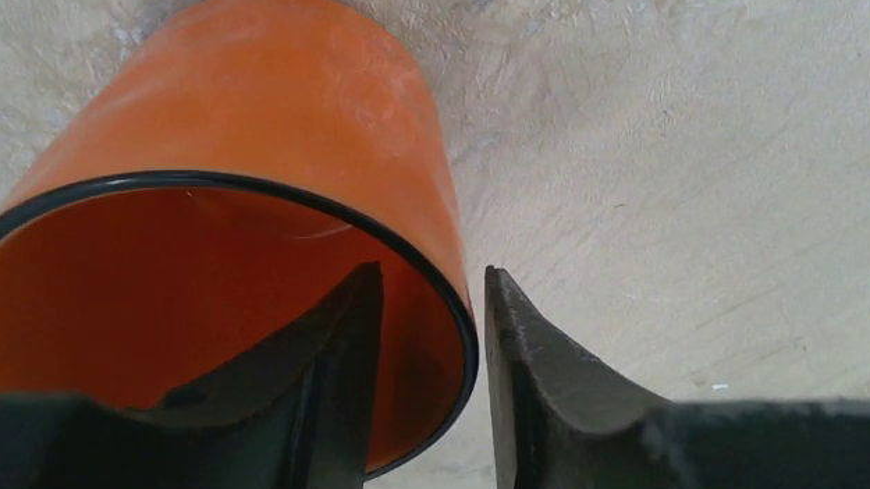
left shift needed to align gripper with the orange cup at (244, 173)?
yep
